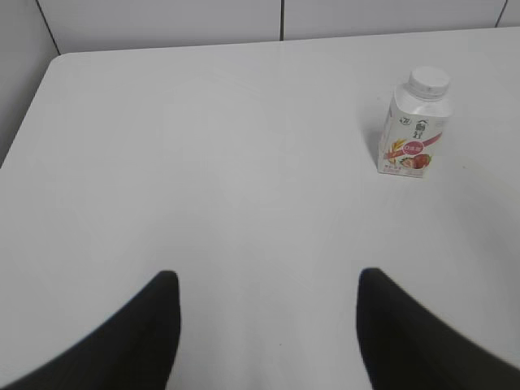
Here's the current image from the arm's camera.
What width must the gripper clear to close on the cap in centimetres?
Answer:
3.4 cm.
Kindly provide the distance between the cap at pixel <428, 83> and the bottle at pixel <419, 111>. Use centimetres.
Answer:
2.7 cm.
